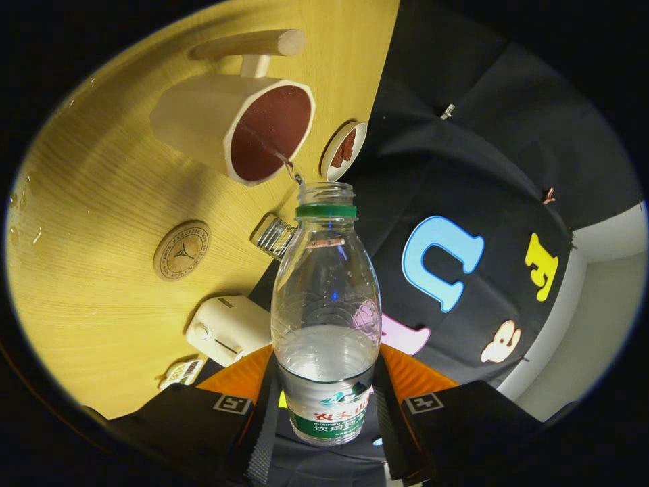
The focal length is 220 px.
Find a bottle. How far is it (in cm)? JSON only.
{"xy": [327, 291], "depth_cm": 9.2}
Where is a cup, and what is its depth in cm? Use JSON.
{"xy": [231, 119], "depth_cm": 7.5}
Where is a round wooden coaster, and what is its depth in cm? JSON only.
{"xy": [183, 247], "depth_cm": 22.7}
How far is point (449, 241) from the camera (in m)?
0.73
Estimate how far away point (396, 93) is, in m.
0.71
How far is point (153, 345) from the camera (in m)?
0.24
